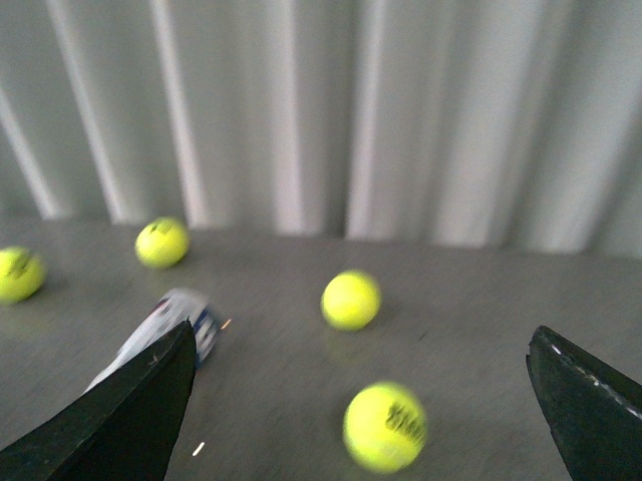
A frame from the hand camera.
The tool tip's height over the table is 27.4 centimetres.
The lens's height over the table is 34.5 centimetres.
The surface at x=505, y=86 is 25.9 centimetres above the table.
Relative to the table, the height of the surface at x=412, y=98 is 23.3 centimetres.
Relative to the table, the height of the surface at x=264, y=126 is 18.1 centimetres.
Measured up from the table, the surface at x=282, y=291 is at 0.0 centimetres.
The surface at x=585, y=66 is 28.4 centimetres above the table.
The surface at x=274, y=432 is 0.0 centimetres above the table.
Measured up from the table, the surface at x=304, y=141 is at 16.7 centimetres.
